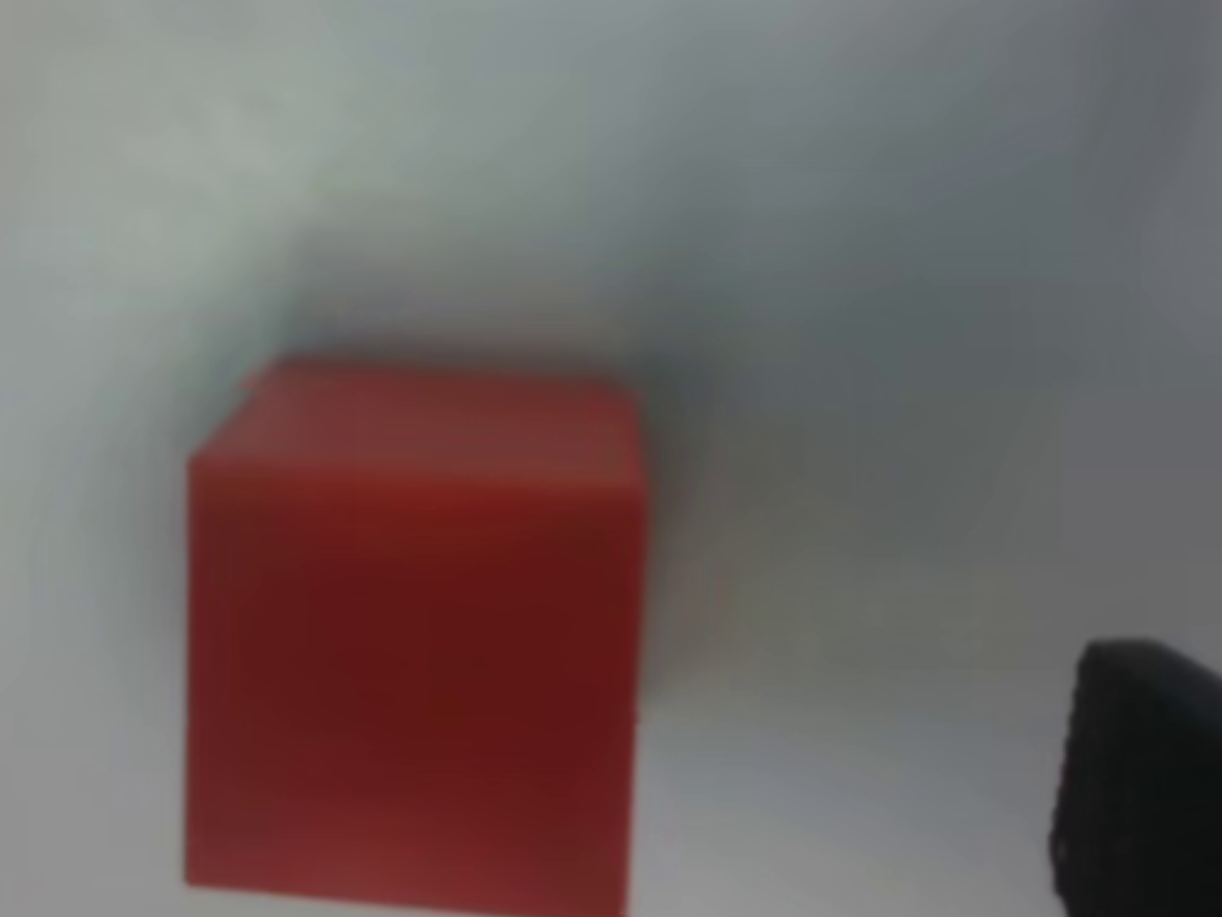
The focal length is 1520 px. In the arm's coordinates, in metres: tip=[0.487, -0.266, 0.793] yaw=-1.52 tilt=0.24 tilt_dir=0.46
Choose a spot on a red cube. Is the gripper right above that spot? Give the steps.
Red cube: pixel (420, 627)
Going straight down, the gripper lands at: (479, 680)
Error right in the image ≈ -0.006 m
Error up in the image ≈ 0.004 m
Image right, in the arm's axes = (cos(yaw), sin(yaw)) = (cos(-1.52), sin(-1.52)) = (0.051, -0.999)
Image up, in the arm's axes = (-sin(yaw), cos(yaw)) = (0.999, 0.051)
Move = error right * image right + error up * image up = -0.006 * (0.051, -0.999) + 0.004 * (0.999, 0.051) = (0.004, 0.006) m
Target = tip + move = (0.487, -0.266) + (0.004, 0.006) = (0.491, -0.260) m
Distance to move = sqrt(0.004^2 + 0.006^2) = 0.007 m
Lined up (within 0.02 m)? 0.007 < 0.02, so yes
